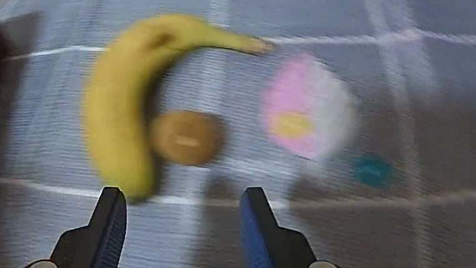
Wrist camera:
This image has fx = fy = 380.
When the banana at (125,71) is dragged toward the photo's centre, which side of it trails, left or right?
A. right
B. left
B. left
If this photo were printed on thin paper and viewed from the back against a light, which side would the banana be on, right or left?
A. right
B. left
A. right
